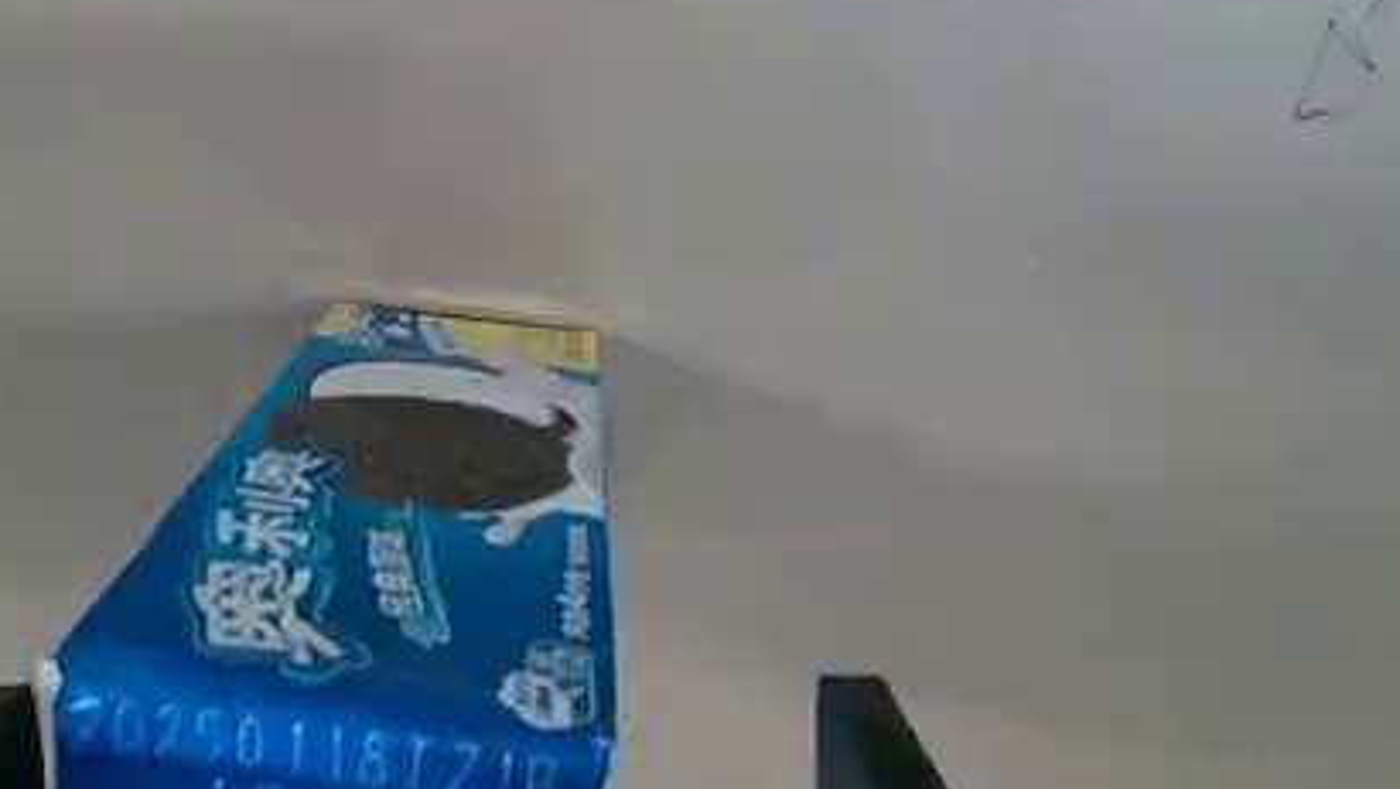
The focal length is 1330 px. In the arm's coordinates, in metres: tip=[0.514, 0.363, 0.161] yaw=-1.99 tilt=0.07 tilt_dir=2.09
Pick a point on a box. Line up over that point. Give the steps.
Box: pixel (329, 708)
Spot straight below the gripper: (440, 691)
Offset right in the picture ≈ -0.010 m
Offset up in the picture ≈ 0.007 m
Picture right, in the arm's axes = (cos(yaw), sin(yaw)) = (cos(-1.99), sin(-1.99)) = (-0.407, -0.913)
Picture up, in the arm's axes = (-sin(yaw), cos(yaw)) = (0.913, -0.407)
Move = offset right * picture right + offset up * picture up = -0.010 * (-0.407, -0.913) + 0.007 * (0.913, -0.407) = (0.010, 0.006) m
New position = tip + move = (0.514, 0.363) + (0.010, 0.006) = (0.524, 0.369) m
Length of the move = sqrt(0.010^2 + 0.006^2) = 0.012 m
Lined up before moving (within 0.02 m)? 0.012 < 0.02, so yes
